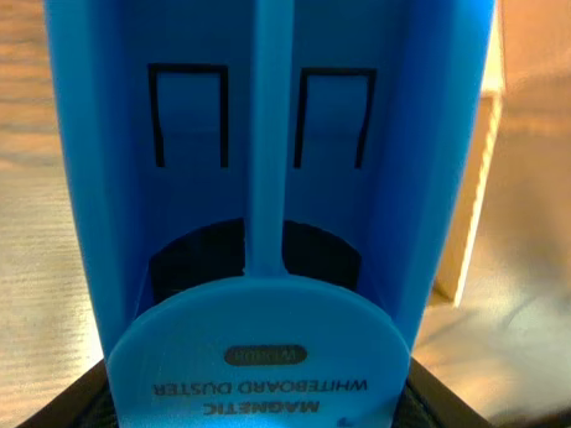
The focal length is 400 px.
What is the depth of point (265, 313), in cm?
6.2
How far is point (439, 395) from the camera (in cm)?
6.7
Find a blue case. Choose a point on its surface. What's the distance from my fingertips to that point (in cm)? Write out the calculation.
Where the fingertips would meet: at (249, 363), depth ~ 9.5 cm
Blue case: at (265, 114), depth ~ 5.3 cm
Forward = object depth - fingertip depth = 5.3 - 9.5 = -4.2 cm
Right of the fingertips ~ 0.3 cm
Down from the fingertips ~ -4.8 cm
Total distance = sqrt(forward**2 + right**2 + down**2) = sqrt((-4.2)**2 + 0.3**2 + (-4.8)**2) = 6.4 cm
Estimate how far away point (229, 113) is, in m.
0.065
